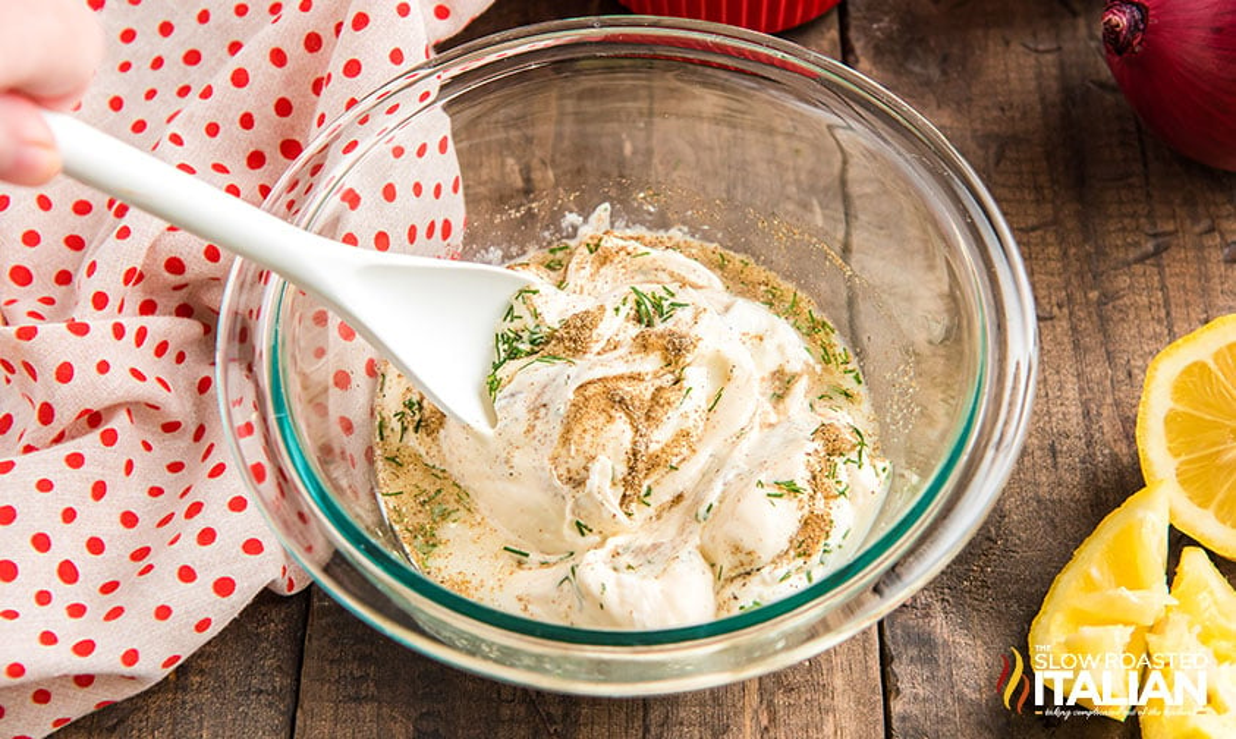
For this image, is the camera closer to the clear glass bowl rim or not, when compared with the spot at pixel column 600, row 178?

yep

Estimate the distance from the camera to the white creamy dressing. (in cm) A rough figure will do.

44

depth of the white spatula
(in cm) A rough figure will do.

42

